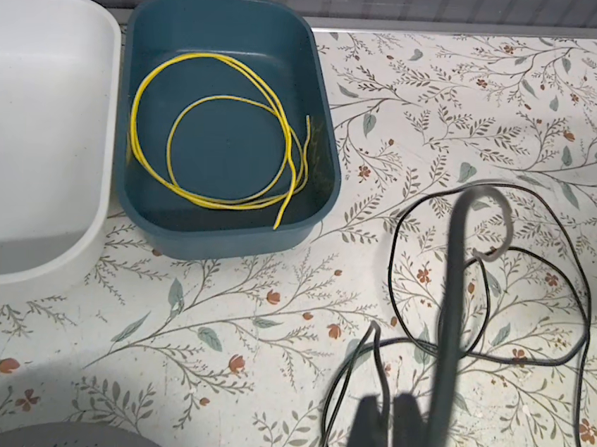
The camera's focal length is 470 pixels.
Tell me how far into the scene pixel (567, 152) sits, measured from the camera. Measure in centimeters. 53.2 cm
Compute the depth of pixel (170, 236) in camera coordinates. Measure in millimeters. 349 mm
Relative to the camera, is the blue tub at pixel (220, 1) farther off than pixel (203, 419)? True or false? true
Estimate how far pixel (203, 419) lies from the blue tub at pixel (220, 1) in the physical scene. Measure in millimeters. 341 mm
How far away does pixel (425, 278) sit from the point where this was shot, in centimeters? 43.4 cm
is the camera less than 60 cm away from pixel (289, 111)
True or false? true
